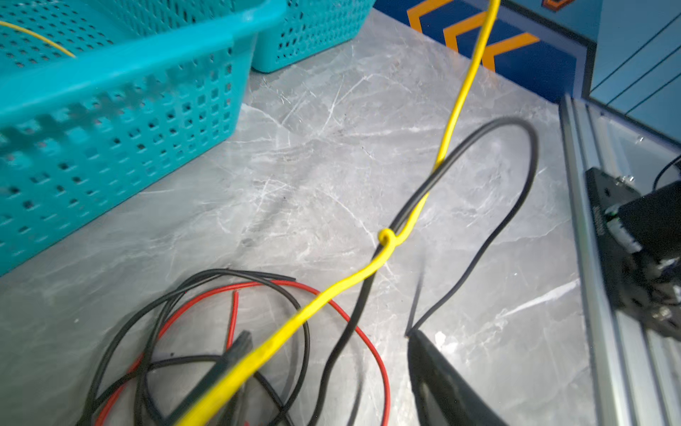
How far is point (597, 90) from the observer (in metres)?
0.426

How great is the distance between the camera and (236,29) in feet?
0.383

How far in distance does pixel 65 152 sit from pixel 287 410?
160 mm

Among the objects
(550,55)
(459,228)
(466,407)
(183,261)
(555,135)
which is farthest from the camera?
(550,55)

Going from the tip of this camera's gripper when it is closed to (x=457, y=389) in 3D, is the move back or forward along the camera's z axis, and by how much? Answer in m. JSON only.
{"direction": "back", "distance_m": 0.029}

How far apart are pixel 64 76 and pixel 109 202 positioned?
0.099 m

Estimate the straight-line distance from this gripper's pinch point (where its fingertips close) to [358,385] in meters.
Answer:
0.073

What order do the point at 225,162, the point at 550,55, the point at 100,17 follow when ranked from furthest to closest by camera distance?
the point at 550,55 → the point at 100,17 → the point at 225,162

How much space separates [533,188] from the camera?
28.4cm

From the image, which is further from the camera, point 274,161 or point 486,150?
point 486,150

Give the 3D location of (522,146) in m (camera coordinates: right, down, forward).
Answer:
(0.257, -0.080, 0.324)

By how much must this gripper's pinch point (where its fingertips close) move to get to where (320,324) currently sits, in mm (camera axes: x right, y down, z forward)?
(-8, 21, 63)

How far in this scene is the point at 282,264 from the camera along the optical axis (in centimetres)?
17.1

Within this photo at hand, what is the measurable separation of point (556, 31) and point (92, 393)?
0.680 m

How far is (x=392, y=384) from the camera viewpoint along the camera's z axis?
0.493 ft

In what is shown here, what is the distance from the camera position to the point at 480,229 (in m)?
0.231

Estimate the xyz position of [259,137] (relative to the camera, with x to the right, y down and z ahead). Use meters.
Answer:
(-0.069, -0.063, 0.225)

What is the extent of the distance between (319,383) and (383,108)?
27.3 cm

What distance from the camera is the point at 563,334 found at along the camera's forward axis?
196 millimetres

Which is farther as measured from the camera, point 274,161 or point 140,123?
point 274,161

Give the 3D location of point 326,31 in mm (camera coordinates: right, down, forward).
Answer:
(-8, -204, 292)

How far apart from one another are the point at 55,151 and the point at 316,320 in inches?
6.06

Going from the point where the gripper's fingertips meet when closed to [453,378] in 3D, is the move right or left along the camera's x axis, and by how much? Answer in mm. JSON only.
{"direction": "right", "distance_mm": 35}

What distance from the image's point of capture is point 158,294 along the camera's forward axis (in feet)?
0.479

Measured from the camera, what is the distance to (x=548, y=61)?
1.413 feet

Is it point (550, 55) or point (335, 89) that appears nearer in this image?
point (335, 89)

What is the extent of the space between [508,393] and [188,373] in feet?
0.673
